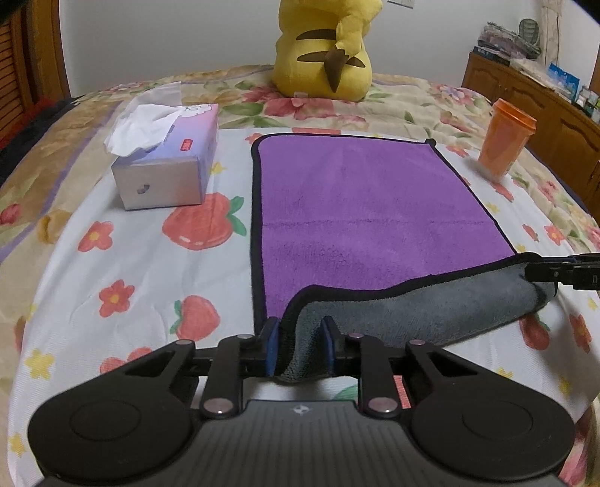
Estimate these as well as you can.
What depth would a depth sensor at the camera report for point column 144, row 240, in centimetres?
About 22.2 cm
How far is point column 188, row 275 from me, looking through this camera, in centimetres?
About 20.4 cm
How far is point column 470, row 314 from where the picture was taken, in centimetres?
About 18.1 cm
